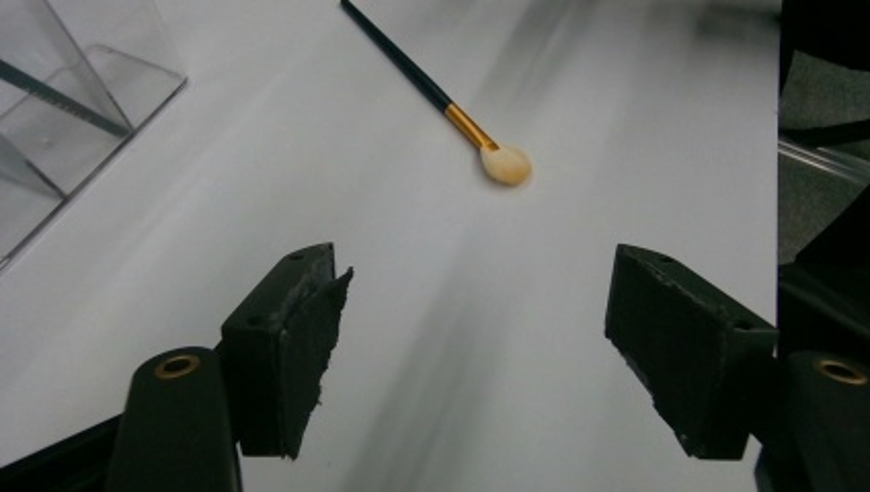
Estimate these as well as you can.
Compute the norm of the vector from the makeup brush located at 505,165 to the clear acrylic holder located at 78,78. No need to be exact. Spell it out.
eighteen centimetres
